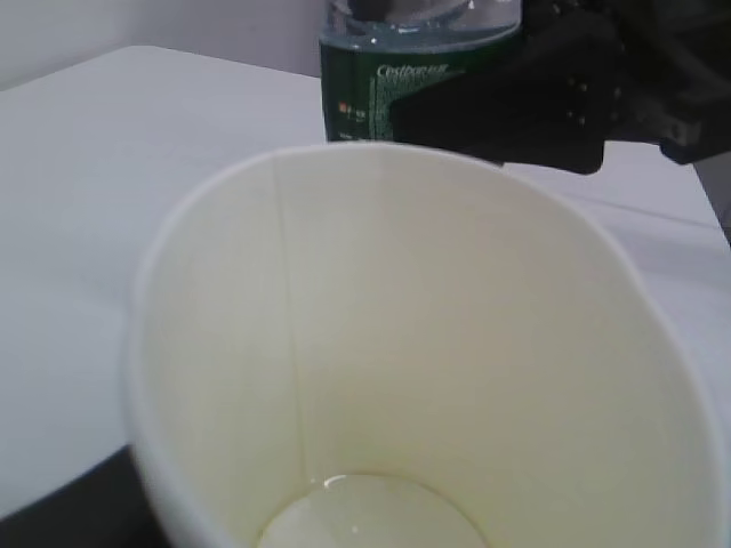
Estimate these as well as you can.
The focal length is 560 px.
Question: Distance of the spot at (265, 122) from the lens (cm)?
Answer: It's about 51.2 centimetres away.

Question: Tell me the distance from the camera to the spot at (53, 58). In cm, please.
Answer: 56.8 centimetres, roughly.

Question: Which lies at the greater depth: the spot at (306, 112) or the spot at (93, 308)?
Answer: The spot at (306, 112), I'd say.

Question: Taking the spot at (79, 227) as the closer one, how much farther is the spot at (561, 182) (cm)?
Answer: Just about 13.1 centimetres.

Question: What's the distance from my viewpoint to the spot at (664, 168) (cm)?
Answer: It's roughly 51.5 centimetres from the lens.

